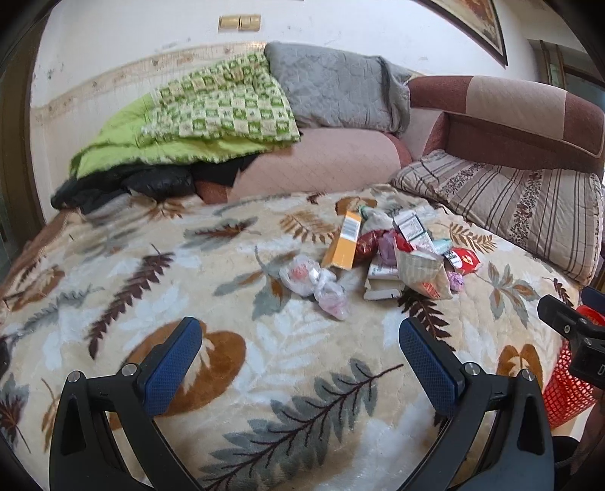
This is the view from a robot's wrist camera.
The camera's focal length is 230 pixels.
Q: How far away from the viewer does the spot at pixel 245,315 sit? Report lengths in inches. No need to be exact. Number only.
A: 10
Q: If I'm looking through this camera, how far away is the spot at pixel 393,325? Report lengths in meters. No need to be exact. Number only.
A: 0.24
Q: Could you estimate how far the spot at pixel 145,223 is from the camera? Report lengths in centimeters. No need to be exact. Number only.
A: 45
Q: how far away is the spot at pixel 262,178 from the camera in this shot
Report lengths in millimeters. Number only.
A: 644
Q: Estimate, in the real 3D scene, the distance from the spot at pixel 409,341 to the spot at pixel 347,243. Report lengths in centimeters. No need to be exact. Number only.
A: 20
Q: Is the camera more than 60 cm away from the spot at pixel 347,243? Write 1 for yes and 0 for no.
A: 0
